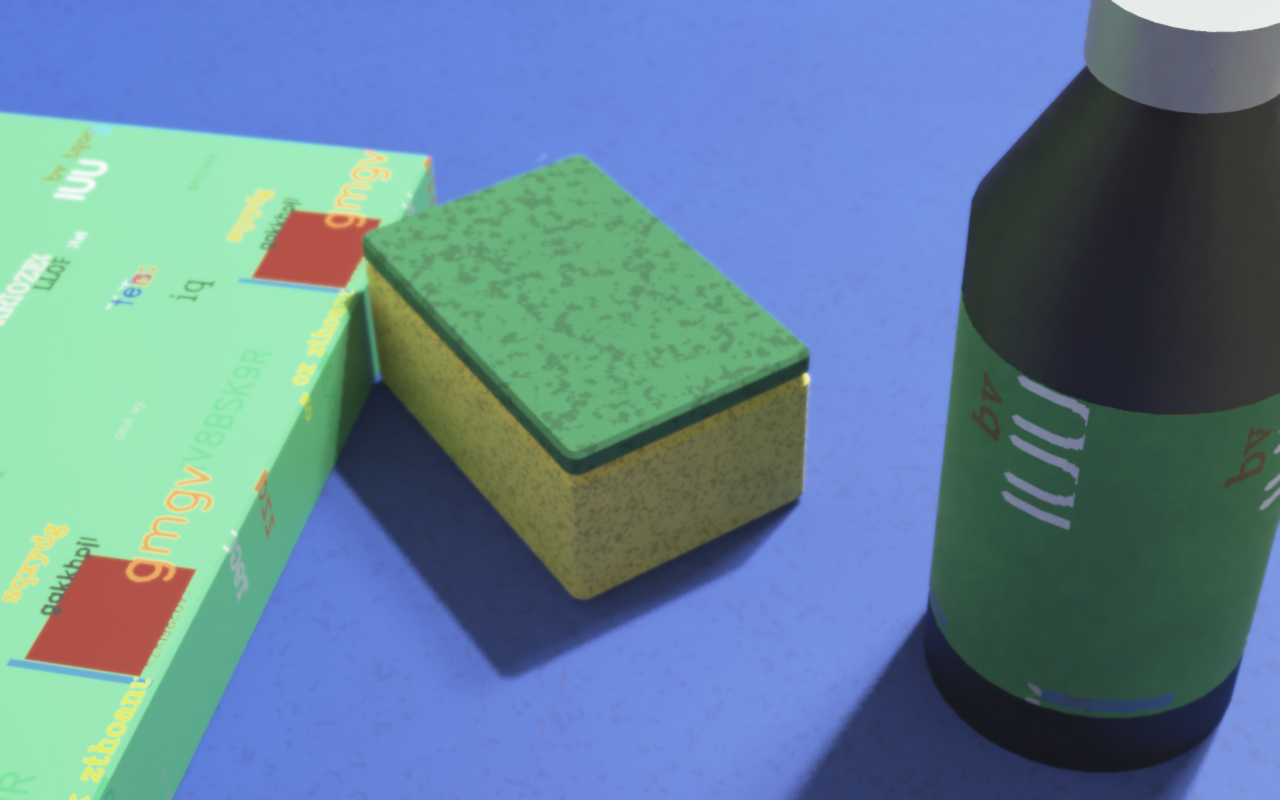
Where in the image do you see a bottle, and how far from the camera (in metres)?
(1117, 398), 0.294 metres

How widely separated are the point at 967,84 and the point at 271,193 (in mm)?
193

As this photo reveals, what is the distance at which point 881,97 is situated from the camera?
52.2cm

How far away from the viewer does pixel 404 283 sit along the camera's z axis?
1.305 feet

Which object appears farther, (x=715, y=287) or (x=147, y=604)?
(x=715, y=287)

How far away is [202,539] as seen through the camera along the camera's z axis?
36.1 cm

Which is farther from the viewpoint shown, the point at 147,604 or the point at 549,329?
the point at 549,329

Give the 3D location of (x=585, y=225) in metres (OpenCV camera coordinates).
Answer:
(-0.011, -0.037, 0.411)

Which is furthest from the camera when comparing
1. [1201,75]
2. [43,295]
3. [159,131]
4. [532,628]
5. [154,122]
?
[154,122]

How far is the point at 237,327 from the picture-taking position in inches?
16.10

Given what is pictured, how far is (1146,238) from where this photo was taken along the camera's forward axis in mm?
283

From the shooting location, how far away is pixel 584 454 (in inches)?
14.07

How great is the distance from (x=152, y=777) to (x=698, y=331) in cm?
13.2

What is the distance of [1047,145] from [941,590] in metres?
0.09

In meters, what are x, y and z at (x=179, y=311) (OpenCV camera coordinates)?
(-0.097, -0.019, 0.413)

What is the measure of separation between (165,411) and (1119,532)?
0.617 ft

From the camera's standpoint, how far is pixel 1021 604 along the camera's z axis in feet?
1.08

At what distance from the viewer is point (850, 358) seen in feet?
1.44
